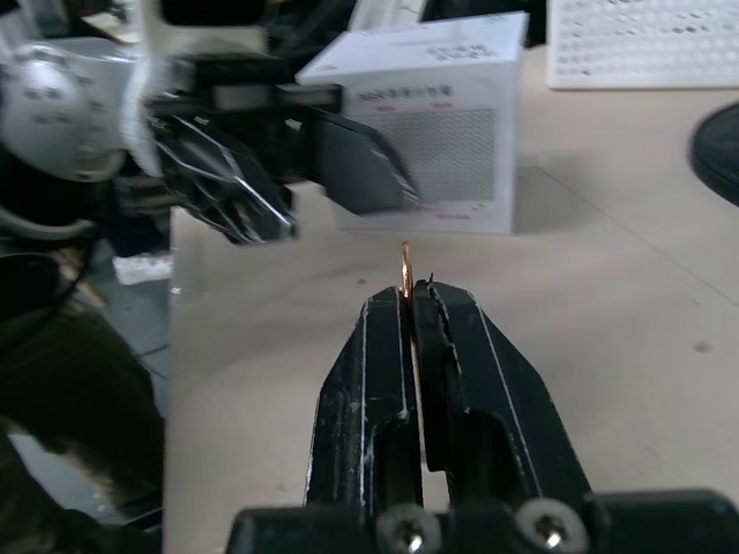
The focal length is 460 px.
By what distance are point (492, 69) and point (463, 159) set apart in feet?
0.214

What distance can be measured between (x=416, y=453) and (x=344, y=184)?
13.2 centimetres

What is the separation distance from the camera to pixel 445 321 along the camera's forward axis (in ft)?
0.253

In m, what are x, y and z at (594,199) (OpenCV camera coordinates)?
(0.204, -0.069, 0.401)

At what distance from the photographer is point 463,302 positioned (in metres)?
0.081

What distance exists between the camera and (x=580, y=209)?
15.48 inches

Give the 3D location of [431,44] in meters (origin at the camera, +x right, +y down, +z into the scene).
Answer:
(0.052, -0.180, 0.350)

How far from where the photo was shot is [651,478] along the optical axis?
22.6 cm

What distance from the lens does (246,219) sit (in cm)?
14.4

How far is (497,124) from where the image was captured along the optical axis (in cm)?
31.3

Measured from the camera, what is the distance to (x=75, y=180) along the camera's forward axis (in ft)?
0.811

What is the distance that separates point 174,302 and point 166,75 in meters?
0.259

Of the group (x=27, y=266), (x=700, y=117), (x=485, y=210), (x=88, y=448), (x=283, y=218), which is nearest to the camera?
(x=283, y=218)

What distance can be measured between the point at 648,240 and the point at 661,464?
0.188 meters

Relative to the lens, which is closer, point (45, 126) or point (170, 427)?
point (45, 126)

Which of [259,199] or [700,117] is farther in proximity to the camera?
[700,117]

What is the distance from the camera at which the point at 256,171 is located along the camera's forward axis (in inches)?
5.31

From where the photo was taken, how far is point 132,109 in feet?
0.539

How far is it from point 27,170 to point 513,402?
273 millimetres

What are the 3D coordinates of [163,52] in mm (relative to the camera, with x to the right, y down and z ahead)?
(-72, -81, 161)

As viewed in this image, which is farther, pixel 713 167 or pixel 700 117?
pixel 700 117

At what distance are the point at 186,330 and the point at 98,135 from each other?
0.566 feet

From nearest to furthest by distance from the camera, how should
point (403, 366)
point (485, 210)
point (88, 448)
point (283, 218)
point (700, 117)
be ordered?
point (403, 366), point (283, 218), point (485, 210), point (700, 117), point (88, 448)
